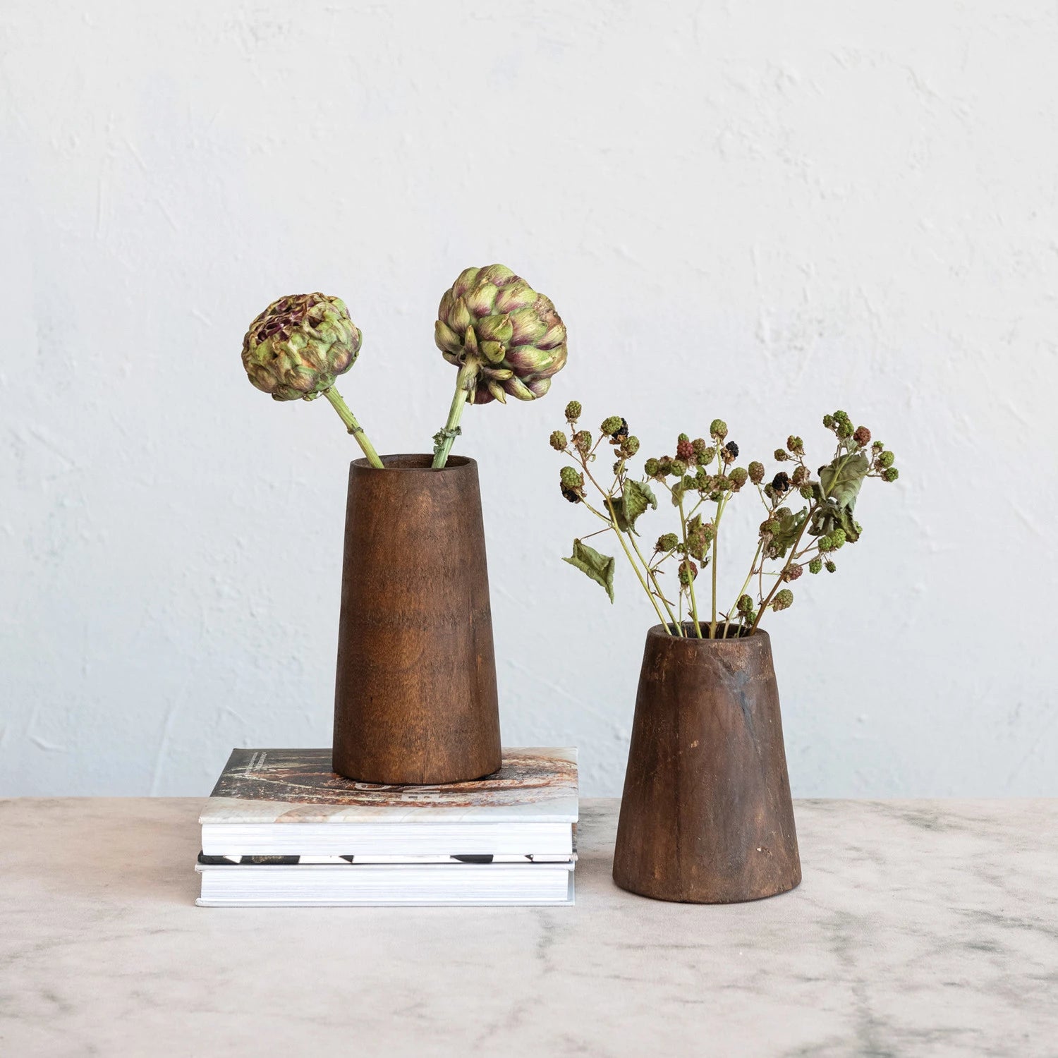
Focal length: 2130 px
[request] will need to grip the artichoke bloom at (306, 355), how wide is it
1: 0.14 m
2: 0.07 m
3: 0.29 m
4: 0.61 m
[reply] 2
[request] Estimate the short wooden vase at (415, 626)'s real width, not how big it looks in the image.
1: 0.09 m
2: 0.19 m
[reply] 1
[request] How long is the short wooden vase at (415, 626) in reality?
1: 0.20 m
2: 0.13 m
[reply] 1
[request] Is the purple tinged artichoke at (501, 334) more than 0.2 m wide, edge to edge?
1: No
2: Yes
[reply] 1
